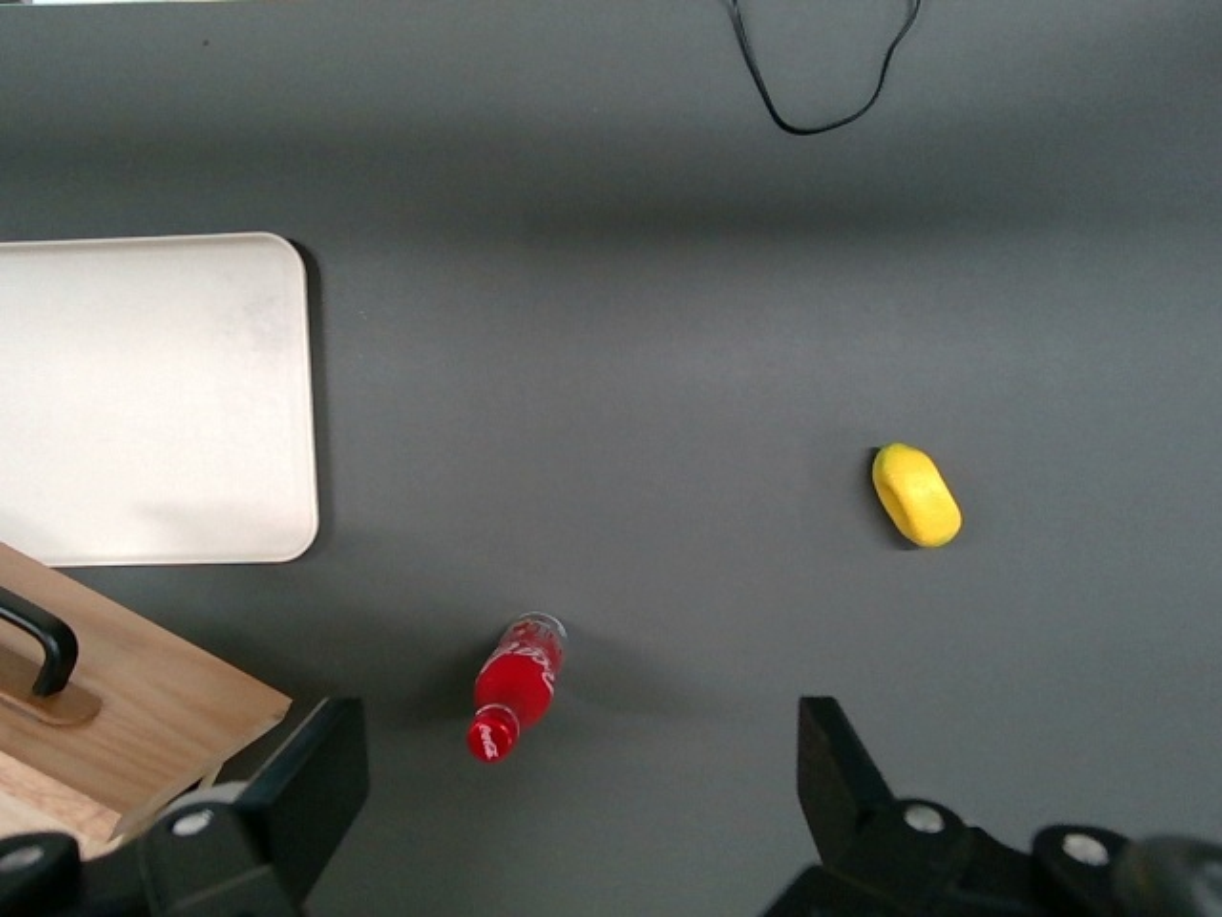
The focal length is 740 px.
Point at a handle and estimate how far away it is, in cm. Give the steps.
Location: (58, 639)
Opposite edges: (26, 601), (63, 687)
Size in pixels = sqrt((63 - 26)**2 + (687 - 601)**2) = 94 px
Actual size ~ 4.5 cm
Depth = focal length * actual size / size in pixels = 740 * 4.5 / 94 = 35.4 cm
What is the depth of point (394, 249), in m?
0.596
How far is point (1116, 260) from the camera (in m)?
0.583
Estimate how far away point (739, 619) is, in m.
0.609
